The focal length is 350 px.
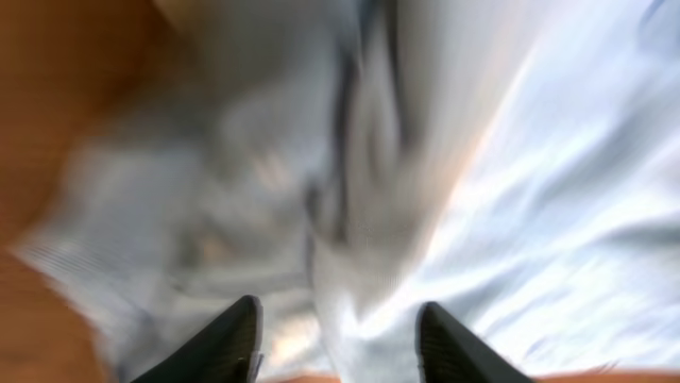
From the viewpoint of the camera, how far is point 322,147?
12.4cm

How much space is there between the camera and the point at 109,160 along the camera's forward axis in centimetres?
11.8

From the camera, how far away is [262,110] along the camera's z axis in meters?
0.115

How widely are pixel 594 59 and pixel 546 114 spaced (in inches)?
0.88

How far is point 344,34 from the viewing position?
10.6 cm

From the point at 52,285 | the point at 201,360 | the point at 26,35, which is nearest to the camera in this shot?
the point at 201,360

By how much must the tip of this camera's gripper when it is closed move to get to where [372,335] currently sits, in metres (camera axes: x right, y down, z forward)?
(0.017, 0.041, 0.084)

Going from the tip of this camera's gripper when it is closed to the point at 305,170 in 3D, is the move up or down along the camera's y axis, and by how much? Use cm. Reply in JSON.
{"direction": "up", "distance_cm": 4.2}

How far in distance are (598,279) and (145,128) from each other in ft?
0.708

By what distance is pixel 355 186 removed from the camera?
134 millimetres

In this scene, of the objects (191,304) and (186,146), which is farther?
(191,304)

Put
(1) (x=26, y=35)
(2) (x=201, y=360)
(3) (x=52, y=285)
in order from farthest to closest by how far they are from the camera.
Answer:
(3) (x=52, y=285), (1) (x=26, y=35), (2) (x=201, y=360)

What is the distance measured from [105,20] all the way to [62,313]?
12.9 cm

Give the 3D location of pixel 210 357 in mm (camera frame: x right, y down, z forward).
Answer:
(-24, 30, 63)

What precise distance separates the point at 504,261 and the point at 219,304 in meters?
0.133

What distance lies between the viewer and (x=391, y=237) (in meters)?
0.148

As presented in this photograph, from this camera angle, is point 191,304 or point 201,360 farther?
point 191,304

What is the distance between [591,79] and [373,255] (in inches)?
4.14

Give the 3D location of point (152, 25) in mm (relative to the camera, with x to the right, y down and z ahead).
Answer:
(-55, -49, 99)

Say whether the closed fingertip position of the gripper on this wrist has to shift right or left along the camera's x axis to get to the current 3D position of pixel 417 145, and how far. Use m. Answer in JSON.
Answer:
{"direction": "right", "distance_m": 0.029}

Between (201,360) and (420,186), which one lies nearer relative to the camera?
(201,360)

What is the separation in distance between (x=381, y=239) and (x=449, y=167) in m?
0.041

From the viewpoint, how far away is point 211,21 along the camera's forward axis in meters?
0.100

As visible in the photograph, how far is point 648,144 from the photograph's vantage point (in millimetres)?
136

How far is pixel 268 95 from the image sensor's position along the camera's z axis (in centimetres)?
11.3

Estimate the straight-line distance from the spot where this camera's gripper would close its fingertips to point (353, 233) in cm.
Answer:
5.3

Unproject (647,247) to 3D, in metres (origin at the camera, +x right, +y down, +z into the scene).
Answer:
(0.148, 0.027, 0.165)
